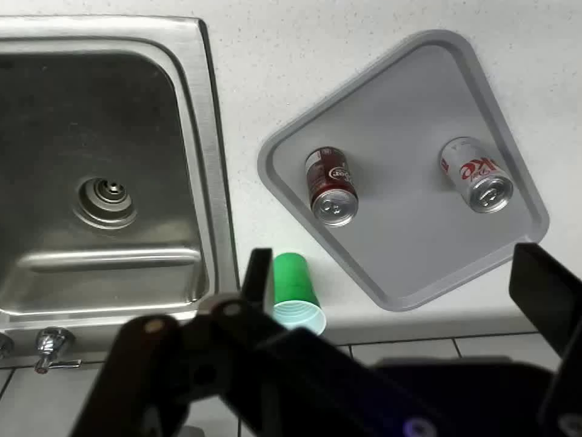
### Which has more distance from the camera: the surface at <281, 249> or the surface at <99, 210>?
the surface at <99, 210>

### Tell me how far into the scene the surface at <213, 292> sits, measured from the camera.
73.8cm

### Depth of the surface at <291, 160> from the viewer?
59.6cm

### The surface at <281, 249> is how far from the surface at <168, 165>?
23.8cm

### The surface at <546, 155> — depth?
61.5cm

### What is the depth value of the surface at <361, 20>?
49.6cm

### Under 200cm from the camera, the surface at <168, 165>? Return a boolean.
true

